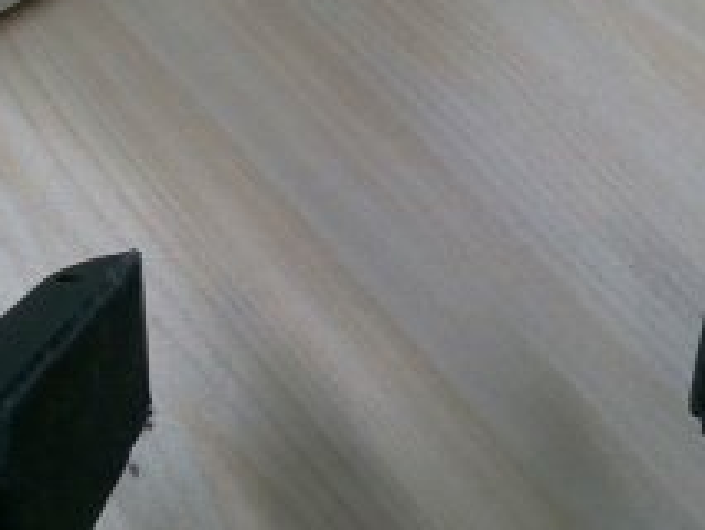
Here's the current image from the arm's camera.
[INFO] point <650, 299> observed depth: 5 inches
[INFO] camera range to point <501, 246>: 5 inches
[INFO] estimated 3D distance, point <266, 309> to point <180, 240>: 1 inch
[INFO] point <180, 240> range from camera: 6 inches
